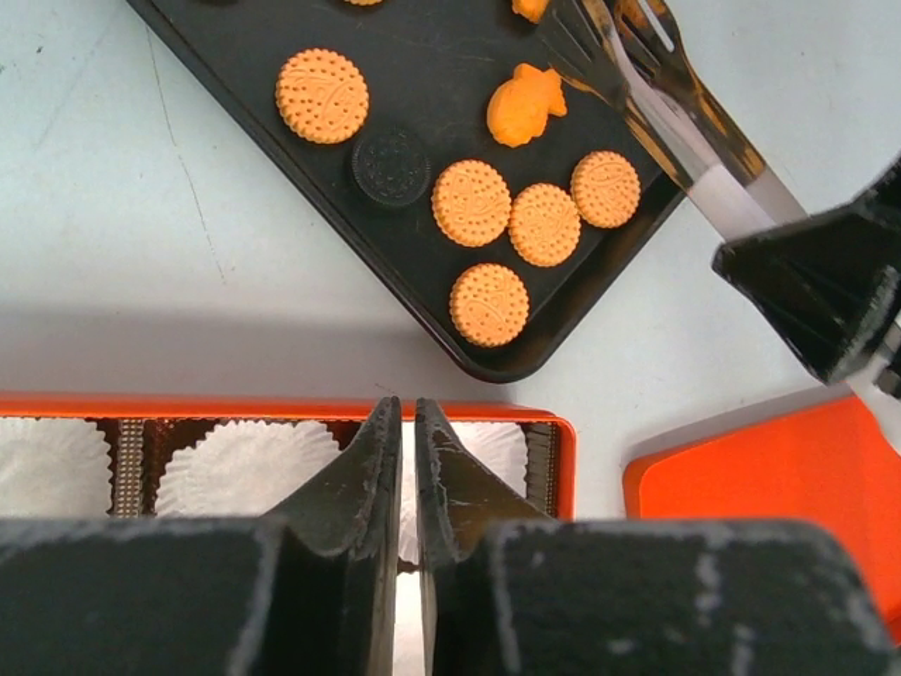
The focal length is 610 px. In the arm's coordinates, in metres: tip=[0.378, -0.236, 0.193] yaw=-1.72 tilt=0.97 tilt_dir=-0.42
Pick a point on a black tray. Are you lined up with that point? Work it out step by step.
Black tray: pixel (438, 49)
Spot straight below the gripper: (286, 385)
Offset right in the picture ~ 0.085 m
Offset up in the picture ~ 0.191 m
Picture right, in the arm's axes = (cos(yaw), sin(yaw)) = (cos(-1.72), sin(-1.72)) = (-0.149, -0.989)
Picture up, in the arm's axes = (-sin(yaw), cos(yaw)) = (0.989, -0.149)
Move = offset right * picture right + offset up * picture up = 0.085 * (-0.149, -0.989) + 0.191 * (0.989, -0.149) = (0.176, -0.113) m
New position = tip + move = (0.378, -0.236) + (0.176, -0.113) = (0.554, -0.349) m
Length of the move = sqrt(0.176**2 + (-0.113)**2) = 0.209 m
Lined up (within 0.02 m)? 0.209 >= 0.02, so no
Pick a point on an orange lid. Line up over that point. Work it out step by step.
Orange lid: pixel (811, 468)
Spot straight below the gripper: (286, 385)
Offset right in the picture ~ 0.394 m
Offset up in the picture ~ -0.071 m
Picture right, in the arm's axes = (cos(yaw), sin(yaw)) = (cos(-1.72), sin(-1.72)) = (-0.149, -0.989)
Picture up, in the arm's axes = (-sin(yaw), cos(yaw)) = (0.989, -0.149)
Move = offset right * picture right + offset up * picture up = 0.394 * (-0.149, -0.989) + (-0.071) * (0.989, -0.149) = (-0.129, -0.379) m
New position = tip + move = (0.378, -0.236) + (-0.129, -0.379) = (0.249, -0.615) m
Length of the move = sqrt((-0.129)**2 + (-0.379)**2) = 0.400 m
Already lined up (within 0.02 m)? 0.400 >= 0.02, so no
